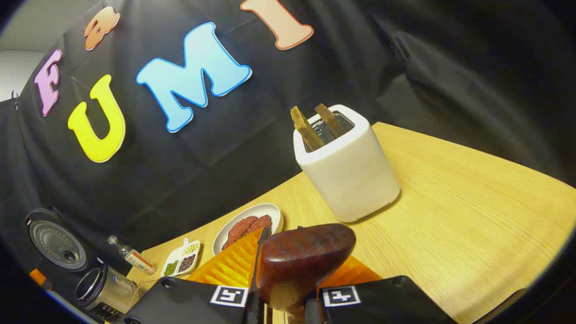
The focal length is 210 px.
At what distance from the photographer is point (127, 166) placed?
599mm

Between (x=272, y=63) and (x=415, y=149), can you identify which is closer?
(x=415, y=149)

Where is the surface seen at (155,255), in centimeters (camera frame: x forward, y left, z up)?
(61.7, 50.9, -43.2)

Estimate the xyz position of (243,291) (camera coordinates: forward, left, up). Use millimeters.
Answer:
(72, 18, -63)

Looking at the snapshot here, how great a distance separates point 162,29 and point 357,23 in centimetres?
71.4

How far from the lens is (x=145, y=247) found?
27.75 inches

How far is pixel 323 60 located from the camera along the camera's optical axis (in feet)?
2.092

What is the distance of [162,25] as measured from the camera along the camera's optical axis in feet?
1.635

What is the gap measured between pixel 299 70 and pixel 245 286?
2.258ft

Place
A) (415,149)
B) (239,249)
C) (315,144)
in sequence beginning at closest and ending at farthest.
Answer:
(239,249) < (315,144) < (415,149)

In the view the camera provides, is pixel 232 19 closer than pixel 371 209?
No

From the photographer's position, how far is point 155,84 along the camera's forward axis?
55.4cm

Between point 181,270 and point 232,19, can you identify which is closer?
point 181,270

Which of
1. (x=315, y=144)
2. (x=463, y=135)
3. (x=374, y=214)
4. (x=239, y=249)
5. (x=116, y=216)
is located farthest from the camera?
(x=116, y=216)

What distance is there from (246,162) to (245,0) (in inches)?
26.76

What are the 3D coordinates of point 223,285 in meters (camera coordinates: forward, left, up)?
(0.073, 0.027, -0.062)

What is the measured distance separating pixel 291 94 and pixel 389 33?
0.453m

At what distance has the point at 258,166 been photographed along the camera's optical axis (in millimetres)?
688

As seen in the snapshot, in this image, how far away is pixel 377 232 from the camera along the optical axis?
29.5 centimetres

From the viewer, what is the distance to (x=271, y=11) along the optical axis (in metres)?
0.558

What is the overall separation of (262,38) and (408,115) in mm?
614

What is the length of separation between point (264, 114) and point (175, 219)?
55.3 centimetres

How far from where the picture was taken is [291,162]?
2.306 feet
